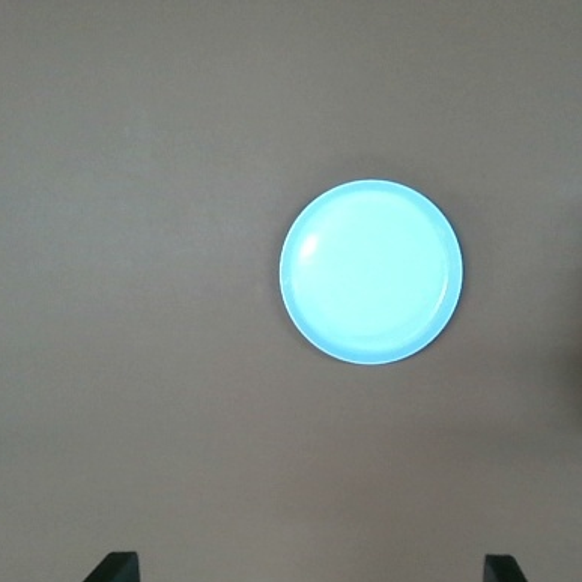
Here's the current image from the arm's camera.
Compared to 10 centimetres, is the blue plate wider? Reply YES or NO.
YES

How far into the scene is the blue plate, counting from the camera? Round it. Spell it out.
sixty centimetres

